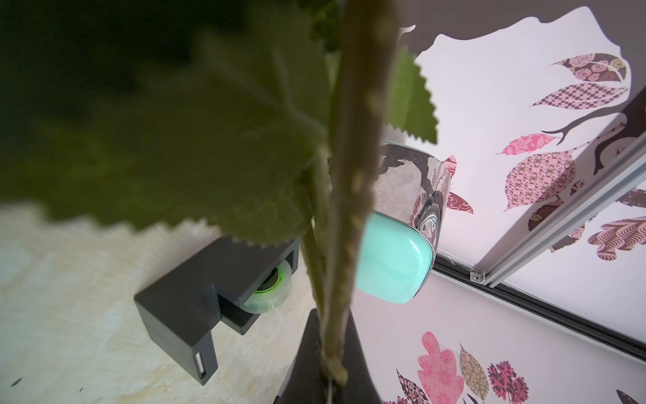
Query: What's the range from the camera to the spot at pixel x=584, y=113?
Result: Roughly 343 mm
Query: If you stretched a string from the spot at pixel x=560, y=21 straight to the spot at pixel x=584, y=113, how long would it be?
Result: Roughly 141 mm
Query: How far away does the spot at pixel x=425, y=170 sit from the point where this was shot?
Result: Roughly 342 mm
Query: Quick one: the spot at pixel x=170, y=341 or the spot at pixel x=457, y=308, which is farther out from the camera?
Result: The spot at pixel x=457, y=308
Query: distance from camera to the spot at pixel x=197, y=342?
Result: Roughly 130 mm
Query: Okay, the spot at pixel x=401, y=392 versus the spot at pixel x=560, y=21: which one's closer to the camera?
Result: The spot at pixel x=560, y=21
